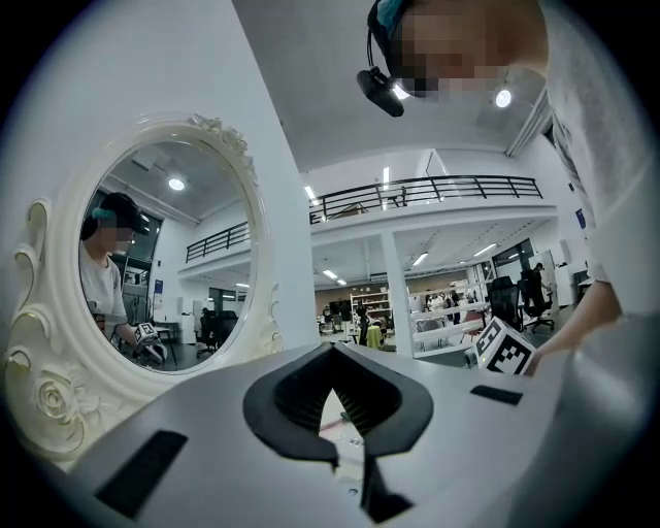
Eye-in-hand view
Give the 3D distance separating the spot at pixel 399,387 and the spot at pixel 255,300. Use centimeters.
47.6 cm

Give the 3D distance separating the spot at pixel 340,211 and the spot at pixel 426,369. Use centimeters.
341.0 cm

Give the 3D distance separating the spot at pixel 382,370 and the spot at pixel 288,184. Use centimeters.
95.9 cm

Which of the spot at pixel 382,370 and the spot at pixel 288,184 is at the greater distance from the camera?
the spot at pixel 288,184

